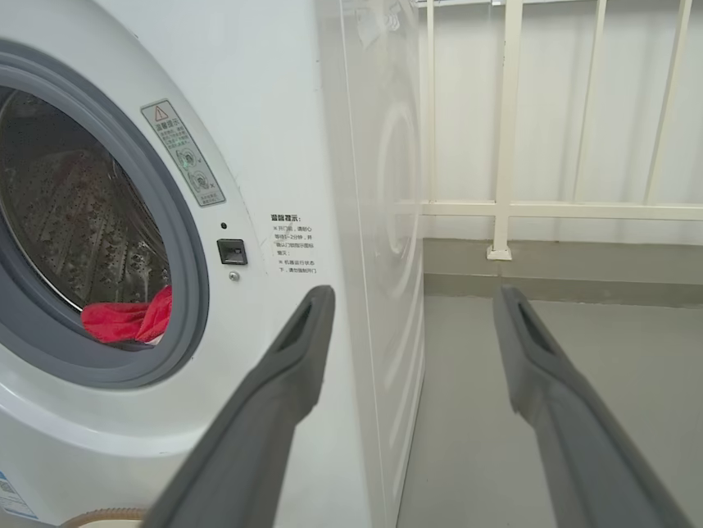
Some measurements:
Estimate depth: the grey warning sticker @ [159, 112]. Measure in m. 0.290 meters.
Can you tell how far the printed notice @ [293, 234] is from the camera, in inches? 11.5 inches.
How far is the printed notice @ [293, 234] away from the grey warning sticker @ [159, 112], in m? 0.133 meters.
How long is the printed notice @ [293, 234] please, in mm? 46 millimeters.
